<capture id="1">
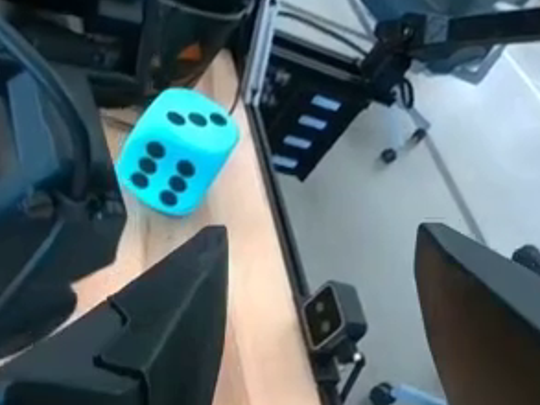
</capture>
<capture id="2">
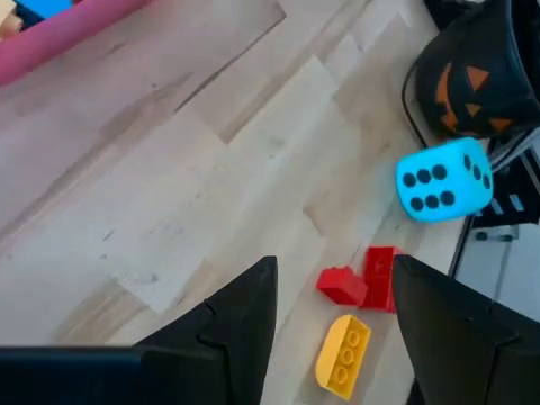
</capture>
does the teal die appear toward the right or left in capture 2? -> right
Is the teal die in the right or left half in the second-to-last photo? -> left
